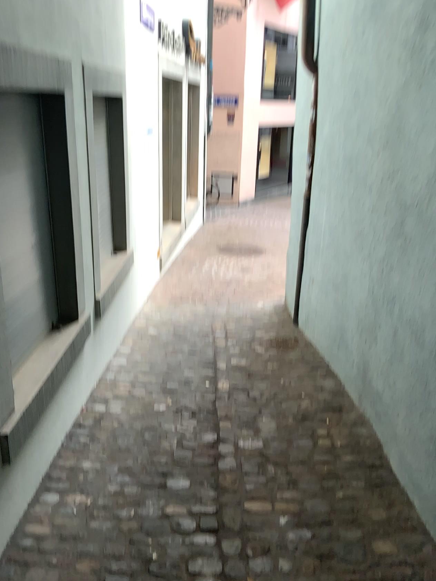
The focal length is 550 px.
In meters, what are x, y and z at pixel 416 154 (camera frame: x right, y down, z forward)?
(0.89, -0.61, 2.45)

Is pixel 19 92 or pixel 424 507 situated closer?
pixel 19 92

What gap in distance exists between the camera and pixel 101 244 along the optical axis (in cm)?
366

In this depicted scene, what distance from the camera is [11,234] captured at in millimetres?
2187

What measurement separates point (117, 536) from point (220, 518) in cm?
43

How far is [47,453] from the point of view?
2.54m

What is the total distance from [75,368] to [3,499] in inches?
40.1

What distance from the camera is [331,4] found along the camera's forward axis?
355 centimetres

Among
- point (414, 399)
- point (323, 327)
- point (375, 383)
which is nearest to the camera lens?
point (414, 399)

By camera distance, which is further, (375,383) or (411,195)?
(375,383)

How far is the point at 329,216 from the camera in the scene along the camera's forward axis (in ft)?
12.7

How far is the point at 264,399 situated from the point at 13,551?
170cm

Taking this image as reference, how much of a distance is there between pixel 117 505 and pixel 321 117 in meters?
2.92

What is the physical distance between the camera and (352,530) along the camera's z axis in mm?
2257

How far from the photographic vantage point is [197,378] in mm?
3612

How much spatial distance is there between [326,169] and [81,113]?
5.97 feet

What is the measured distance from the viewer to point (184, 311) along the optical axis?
15.6ft

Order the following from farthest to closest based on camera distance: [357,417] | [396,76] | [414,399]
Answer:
[357,417], [396,76], [414,399]

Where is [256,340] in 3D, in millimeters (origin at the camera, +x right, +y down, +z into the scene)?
(300, 383, 4237)

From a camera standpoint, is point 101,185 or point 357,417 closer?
point 357,417

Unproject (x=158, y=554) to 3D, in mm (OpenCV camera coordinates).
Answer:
(-226, 1006, 2089)

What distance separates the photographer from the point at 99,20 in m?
3.18

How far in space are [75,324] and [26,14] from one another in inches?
58.7
